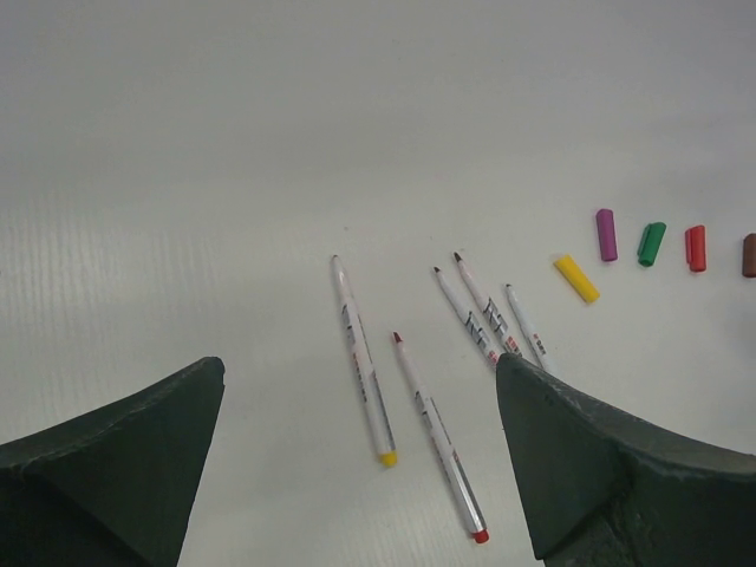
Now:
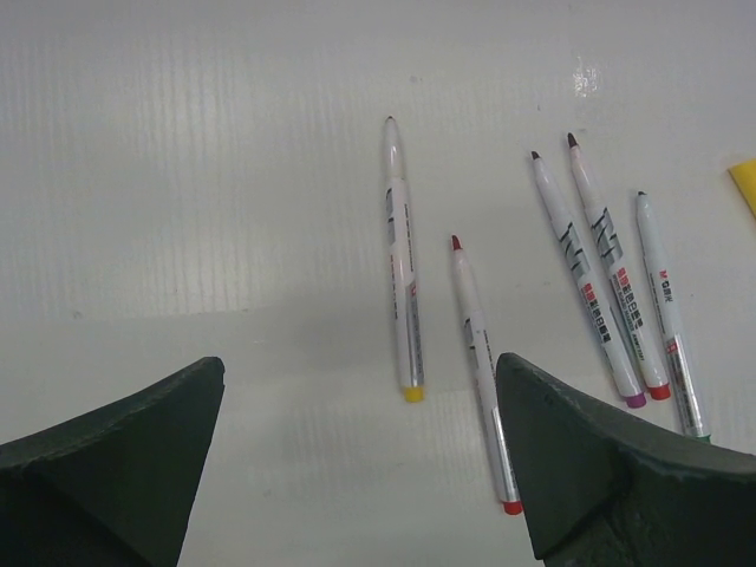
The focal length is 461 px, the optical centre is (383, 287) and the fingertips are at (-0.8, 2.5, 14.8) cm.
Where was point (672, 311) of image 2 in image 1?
[548, 360]
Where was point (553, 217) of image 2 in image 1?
[457, 309]
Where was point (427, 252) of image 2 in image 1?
[377, 347]
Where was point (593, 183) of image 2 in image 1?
[477, 282]
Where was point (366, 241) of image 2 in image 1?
[332, 345]
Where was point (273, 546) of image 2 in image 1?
out of view
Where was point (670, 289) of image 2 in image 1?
[542, 346]
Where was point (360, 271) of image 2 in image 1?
[330, 368]
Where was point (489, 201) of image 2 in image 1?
[413, 305]
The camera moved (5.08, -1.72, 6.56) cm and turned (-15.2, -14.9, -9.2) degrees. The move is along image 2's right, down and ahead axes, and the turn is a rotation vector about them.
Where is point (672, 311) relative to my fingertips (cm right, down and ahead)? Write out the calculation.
In image 1: (548, 360)
Lens distortion: small
Without the rotation = (548, 360) rotated by (15.2, 14.9, 9.2) degrees = (691, 277)
Parallax in y = 277 − 311 = -34 px
Pixels from centre = 277 − 287 = -10 px
Depth = (focal length × move down − pixels from centre × move ahead) / parallax = (461 × (-1.72) − (-10) × 6.56) / (-34) = (-792.92 − (-65.6)) / (-34) = -727.32 / (-34) = 21.4 cm
Right of the camera ≈ 13.6 cm
Down from the camera ≈ 1.1 cm
From the fingertips = (right, down, depth) − fingertips = (13.6, 1.1, 21.4) − (-0.8, 2.5, 14.8) = (14.4, -1.4, 6.6) cm
Between the fingers? no
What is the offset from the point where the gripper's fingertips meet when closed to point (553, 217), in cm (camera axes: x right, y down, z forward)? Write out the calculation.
In image 1: (457, 309)
Lens distortion: small
Without the rotation = (457, 309) rotated by (15.2, 14.9, 9.2) degrees = (597, 205)
Parallax in x = 597 − 553 = 44 px
Pixels from centre = 597 − 383 = 214 px
Depth = (focal length × move right − pixels from centre × move ahead) / parallax = (461 × 5.08 − 214 × 6.56) / 44 = (2341.88 − 1403.84) / 44 = 938.04 / 44 = 21.3 cm
Right of the camera = (x − centre x) × depth / focal length = (553 − 383) × 21.3 / 461 = 7.9 cm
Down from the camera = (y − centre y) × depth / focal length = (217 − 287) × 21.3 / 461 = -3.2 cm
From the fingertips = (right, down, depth) − fingertips = (7.9, -3.2, 21.3) − (-0.8, 2.5, 14.8) = (8.7, -5.7, 6.5) cm
Between the fingers? no
